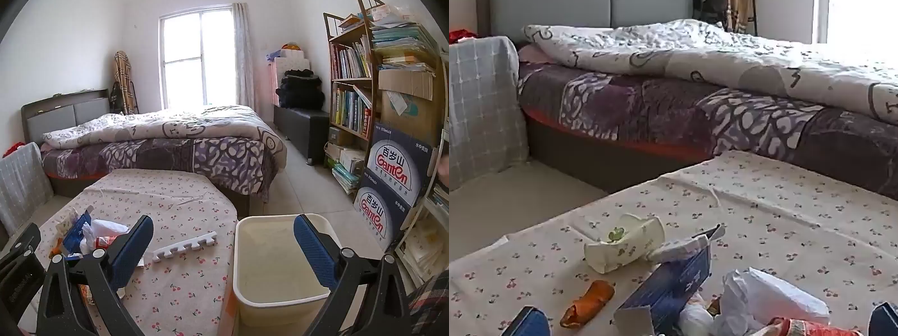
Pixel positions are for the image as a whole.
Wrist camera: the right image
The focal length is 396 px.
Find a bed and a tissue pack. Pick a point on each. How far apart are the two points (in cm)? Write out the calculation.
Bed: at (781, 111), depth: about 79.7 cm
Tissue pack: at (625, 242), depth: about 43.8 cm
Difference in the image plane: about 33.7 cm
Depth difference = 79.7 - 43.8 = 35.9 cm
Distance = sqrt(difference in the image plane^2 + depth difference^2) = sqrt(33.7^2 + 35.9^2) = 49.2 cm
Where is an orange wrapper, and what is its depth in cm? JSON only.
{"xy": [586, 302], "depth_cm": 37.7}
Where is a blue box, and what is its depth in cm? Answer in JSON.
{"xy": [670, 293], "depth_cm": 35.2}
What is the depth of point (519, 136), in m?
1.41
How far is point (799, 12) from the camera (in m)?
2.64
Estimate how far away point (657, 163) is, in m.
1.01
